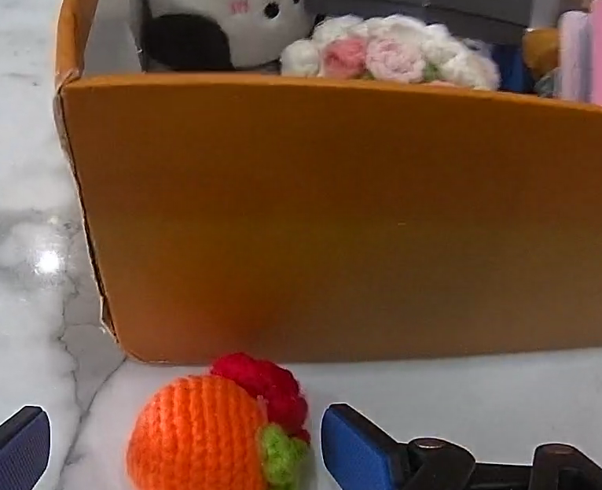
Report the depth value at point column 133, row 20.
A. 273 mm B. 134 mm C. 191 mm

C

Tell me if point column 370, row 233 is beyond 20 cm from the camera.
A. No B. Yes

A

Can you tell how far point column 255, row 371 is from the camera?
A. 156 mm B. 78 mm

A

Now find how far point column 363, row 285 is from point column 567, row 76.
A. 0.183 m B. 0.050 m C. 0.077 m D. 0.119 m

D

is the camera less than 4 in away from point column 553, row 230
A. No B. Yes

A

